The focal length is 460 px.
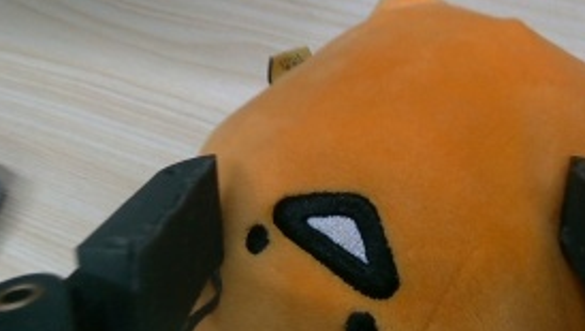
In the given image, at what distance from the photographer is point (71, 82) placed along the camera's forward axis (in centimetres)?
24.4

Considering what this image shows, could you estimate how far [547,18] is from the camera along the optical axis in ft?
0.68

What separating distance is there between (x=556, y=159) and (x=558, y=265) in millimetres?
22

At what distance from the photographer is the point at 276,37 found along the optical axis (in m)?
0.23

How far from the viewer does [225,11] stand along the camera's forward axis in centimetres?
24.2

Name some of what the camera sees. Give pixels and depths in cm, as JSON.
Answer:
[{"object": "orange plush toy", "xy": [453, 214], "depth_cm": 8.5}]

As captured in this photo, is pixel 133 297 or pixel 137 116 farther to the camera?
pixel 137 116

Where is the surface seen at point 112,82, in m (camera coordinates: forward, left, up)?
(0.240, 0.088, 0.041)

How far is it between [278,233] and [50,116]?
19.0cm

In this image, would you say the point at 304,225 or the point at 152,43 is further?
the point at 152,43

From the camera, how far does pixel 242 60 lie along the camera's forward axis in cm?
23.0

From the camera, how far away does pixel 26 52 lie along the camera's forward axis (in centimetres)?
25.6

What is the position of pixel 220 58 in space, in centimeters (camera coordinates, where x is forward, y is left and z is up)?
(23.3, 3.4, 5.3)

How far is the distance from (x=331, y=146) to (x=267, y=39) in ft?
0.50

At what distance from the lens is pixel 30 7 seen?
26.7 centimetres

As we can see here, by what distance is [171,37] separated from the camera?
0.24 m
